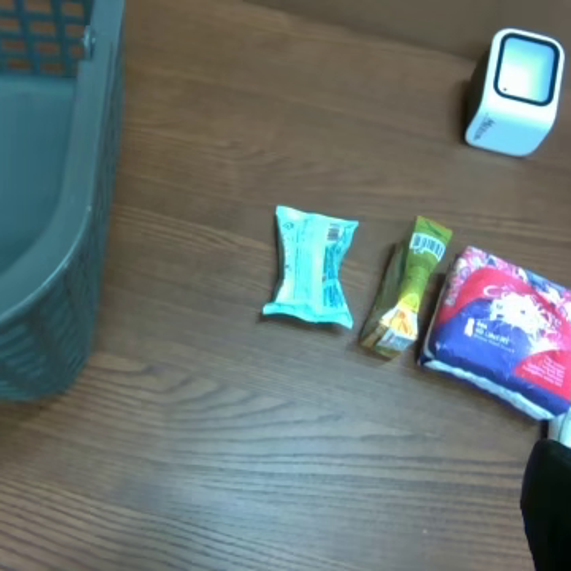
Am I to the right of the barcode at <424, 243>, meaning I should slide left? No.
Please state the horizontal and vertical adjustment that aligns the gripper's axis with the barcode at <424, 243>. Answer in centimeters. Right by 17.1 centimetres, down by 10.8 centimetres.
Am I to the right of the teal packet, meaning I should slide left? No.
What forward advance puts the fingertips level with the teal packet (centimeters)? Approximately 42.7 centimetres.
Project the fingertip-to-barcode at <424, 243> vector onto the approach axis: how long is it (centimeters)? Approximately 39.2 centimetres.
